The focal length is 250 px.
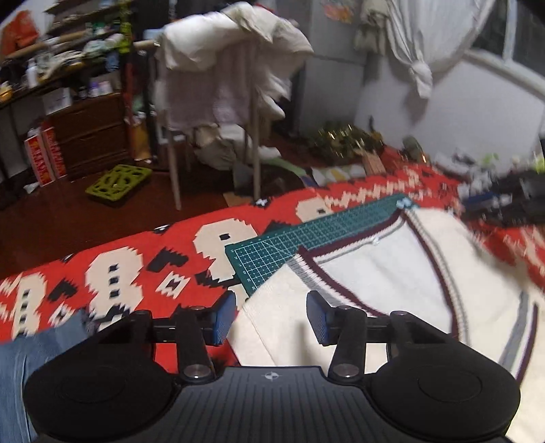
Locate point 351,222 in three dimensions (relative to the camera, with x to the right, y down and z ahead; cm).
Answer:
(9.6, -1.9, 29.8)

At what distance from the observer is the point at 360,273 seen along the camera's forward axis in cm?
23.4

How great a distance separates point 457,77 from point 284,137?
1190mm

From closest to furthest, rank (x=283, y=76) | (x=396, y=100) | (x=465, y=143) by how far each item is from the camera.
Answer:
(x=283, y=76), (x=465, y=143), (x=396, y=100)

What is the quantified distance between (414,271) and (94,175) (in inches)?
64.32

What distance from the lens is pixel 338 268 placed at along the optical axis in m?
0.24

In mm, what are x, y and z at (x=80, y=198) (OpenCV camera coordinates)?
(-1035, -214, 1074)

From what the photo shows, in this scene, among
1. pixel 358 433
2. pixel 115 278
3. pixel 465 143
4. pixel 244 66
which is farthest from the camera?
pixel 465 143

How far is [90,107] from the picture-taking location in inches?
39.77

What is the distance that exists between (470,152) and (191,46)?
1411 millimetres

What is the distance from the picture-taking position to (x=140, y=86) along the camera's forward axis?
107.0cm

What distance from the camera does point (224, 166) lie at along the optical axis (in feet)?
4.16

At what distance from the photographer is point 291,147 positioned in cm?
151.2

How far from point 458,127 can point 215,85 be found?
127.8 centimetres

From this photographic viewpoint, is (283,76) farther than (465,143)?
No

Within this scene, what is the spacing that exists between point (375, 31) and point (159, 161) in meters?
1.53

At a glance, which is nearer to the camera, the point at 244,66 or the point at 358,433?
the point at 358,433

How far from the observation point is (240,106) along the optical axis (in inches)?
30.18

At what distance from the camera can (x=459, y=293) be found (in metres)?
0.22

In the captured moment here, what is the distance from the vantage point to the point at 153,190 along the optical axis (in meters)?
1.12

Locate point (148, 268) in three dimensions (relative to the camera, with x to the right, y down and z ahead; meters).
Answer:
(-0.122, 0.030, 0.228)

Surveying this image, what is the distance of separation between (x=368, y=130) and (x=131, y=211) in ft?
5.41

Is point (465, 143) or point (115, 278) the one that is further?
point (465, 143)
